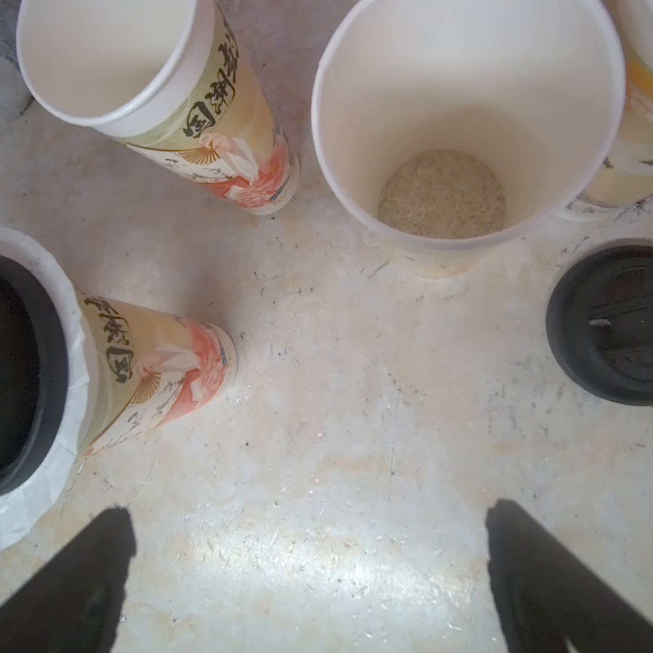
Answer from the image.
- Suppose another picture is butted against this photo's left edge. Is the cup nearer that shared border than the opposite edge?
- Yes
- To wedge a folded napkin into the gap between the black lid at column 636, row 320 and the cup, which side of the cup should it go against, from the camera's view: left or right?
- Right
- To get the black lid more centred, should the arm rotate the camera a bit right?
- Yes
